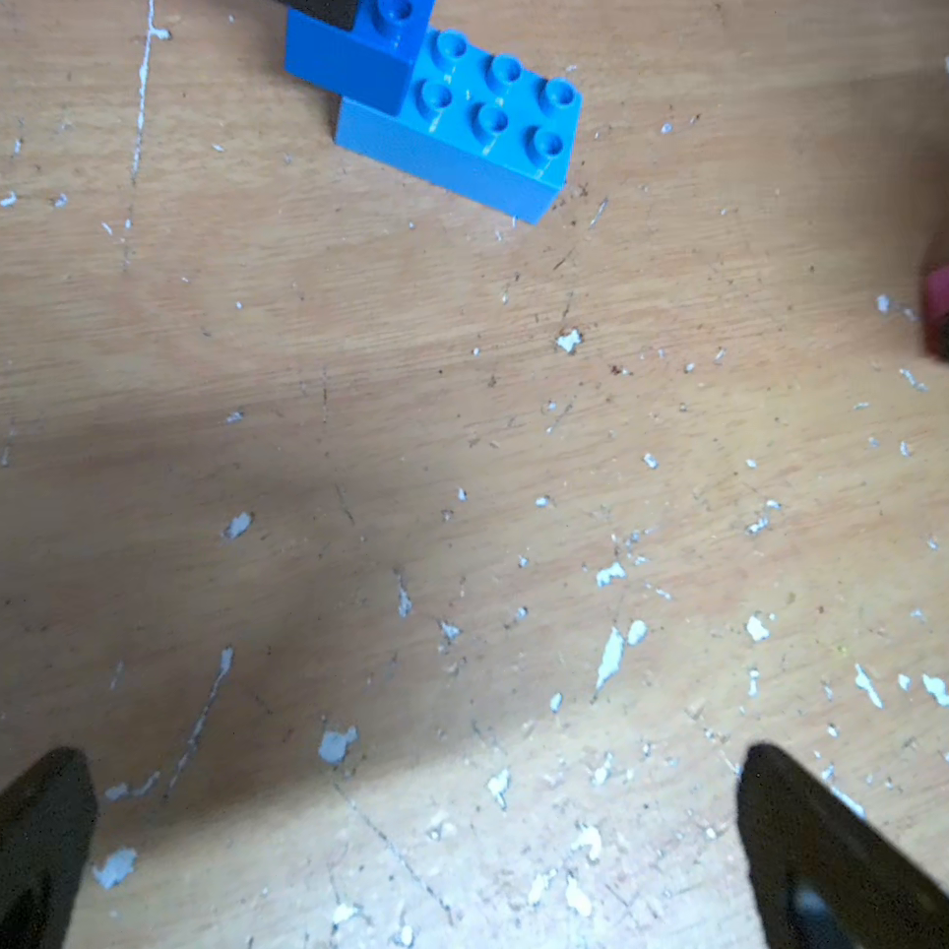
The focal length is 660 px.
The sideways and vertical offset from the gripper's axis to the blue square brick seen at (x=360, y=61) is zero inches to the left and three inches up.
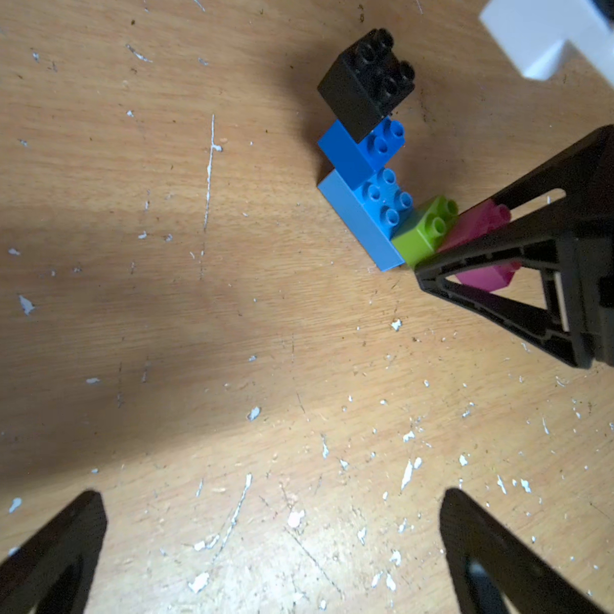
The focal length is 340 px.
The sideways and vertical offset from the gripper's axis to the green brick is three inches to the right and two inches up.
